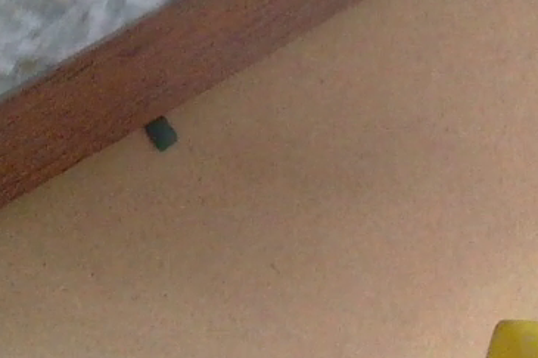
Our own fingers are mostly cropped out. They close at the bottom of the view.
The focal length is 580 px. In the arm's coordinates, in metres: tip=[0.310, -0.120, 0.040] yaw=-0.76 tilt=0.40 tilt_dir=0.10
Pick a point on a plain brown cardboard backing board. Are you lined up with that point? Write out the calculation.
Plain brown cardboard backing board: pixel (260, 305)
Going straight down, the gripper lands at: (166, 289)
Offset right in the image: about 0.020 m
Offset up in the image: about -0.005 m
Image right, in the arm's axes = (cos(yaw), sin(yaw)) = (cos(-0.76), sin(-0.76)) = (0.725, -0.689)
Image up, in the arm's axes = (-sin(yaw), cos(yaw)) = (0.689, 0.725)
Move = offset right * image right + offset up * image up = 0.020 * (0.725, -0.689) + (-0.005) * (0.689, 0.725) = (0.011, -0.017) m
Goal = tip + move = (0.310, -0.120) + (0.011, -0.017) = (0.321, -0.137) m
Distance to move = sqrt(0.011^2 + (-0.017)^2) = 0.02025 m
Lined up (within 0.02 m)? 0.02025 >= 0.02, so no
